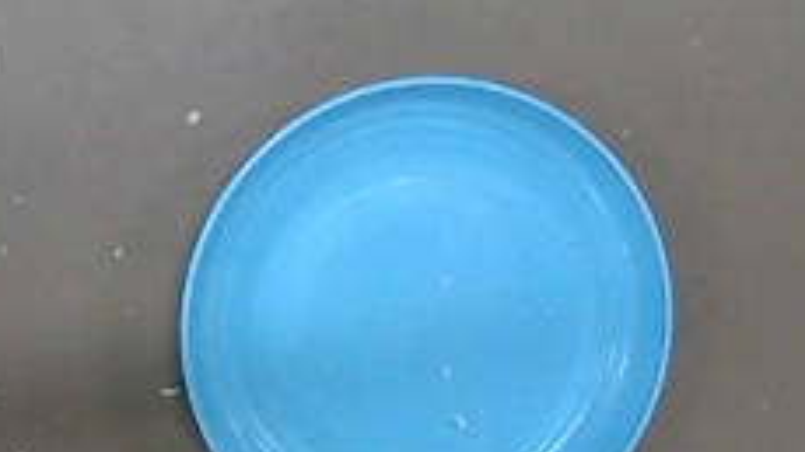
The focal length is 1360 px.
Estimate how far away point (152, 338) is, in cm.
55.3
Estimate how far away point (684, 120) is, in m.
0.557
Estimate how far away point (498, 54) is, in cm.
54.6
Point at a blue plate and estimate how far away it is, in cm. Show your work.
Pixel: (428, 292)
Opposite edges: (183, 324), (670, 324)
Apparent size = 670 - 183 = 487 px
True size ~ 19.8 cm
Depth = focal length * true size / apparent size = 1360 * 19.8 / 487 = 55.3 cm
